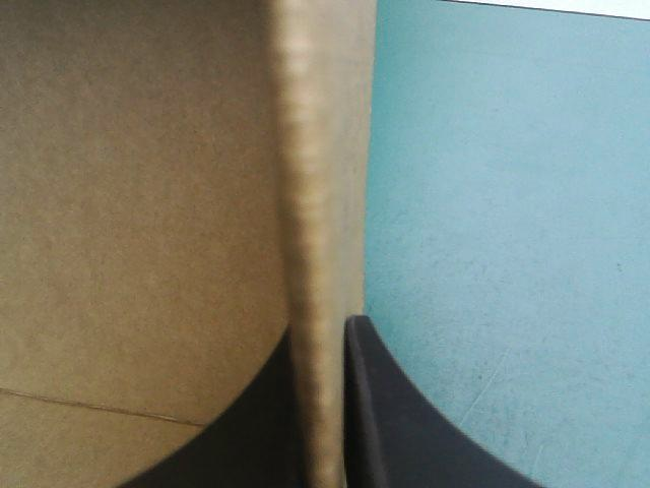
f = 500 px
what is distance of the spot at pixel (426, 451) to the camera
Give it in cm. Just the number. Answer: 6.8
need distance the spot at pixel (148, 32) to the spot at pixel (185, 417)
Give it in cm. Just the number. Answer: 13.7
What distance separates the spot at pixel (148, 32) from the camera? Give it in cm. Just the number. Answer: 16.0
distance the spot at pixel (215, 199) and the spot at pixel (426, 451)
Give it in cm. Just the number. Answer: 12.0
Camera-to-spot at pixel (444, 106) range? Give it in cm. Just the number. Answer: 38.7
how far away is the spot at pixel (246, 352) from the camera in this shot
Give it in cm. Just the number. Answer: 18.1
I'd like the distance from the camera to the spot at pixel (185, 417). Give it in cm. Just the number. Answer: 19.1
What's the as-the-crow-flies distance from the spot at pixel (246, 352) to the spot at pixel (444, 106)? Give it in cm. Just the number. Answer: 27.5
